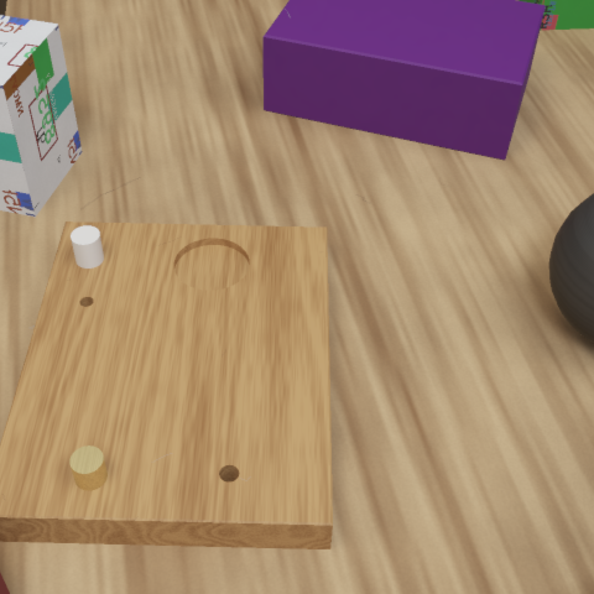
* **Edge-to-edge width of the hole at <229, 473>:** 0.2in
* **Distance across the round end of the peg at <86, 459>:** 0.4in
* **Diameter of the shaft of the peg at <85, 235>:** 0.4in
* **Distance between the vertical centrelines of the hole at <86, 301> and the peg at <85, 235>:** 0.8in
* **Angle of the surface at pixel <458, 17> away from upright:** 90°
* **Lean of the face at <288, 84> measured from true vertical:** 0°
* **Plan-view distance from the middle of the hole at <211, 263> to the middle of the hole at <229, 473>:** 3.4in
